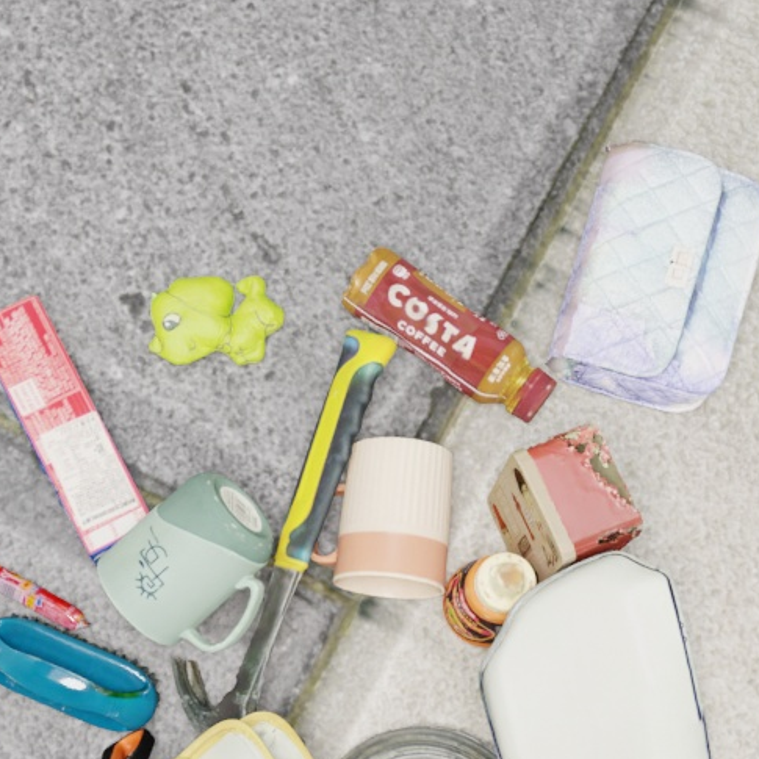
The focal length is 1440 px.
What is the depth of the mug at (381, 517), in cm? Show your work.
Edge pixels: (383, 436), (383, 598)
Physical size ≈ 12.2 cm
Size in pixels = 598 - 436 = 162 px
Depth = focal length × physical size / size in pixels = 1440 × 12.2 / 162 = 108.4 cm
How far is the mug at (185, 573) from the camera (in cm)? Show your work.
Edge pixels: (128, 622), (259, 507)
Physical size ≈ 12.4 cm
Size in pixels = √((259 - 128)² + (622 - 507)²) = 174 px
Depth = focal length × physical size / size in pixels = 1440 × 12.4 / 174 = 102.6 cm
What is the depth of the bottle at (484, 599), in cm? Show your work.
Edge pixels: (517, 553), (456, 635)
Physical size ≈ 7.3 cm
Size in pixels = √((517 - 456)² + (635 - 553)²) = 102 px
Depth = focal length × physical size / size in pixels = 1440 × 7.3 / 102 = 103.1 cm
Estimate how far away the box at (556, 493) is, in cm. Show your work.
Edge pixels: (497, 526), (621, 476)
Physical size ≈ 9.6 cm
Size in pixels = √((621 - 497)² + (526 - 476)²) = 134 px
Depth = focal length × physical size / size in pixels = 1440 × 9.6 / 134 = 103.2 cm
